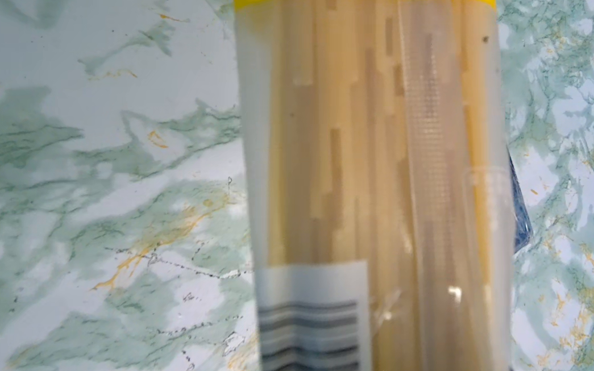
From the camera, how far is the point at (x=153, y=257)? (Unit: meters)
0.244
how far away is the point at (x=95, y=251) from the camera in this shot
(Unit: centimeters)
23.5
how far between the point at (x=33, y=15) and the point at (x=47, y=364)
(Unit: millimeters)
162
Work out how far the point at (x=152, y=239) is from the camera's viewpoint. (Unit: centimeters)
24.5
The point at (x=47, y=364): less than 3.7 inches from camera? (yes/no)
no
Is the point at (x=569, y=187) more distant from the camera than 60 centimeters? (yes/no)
no
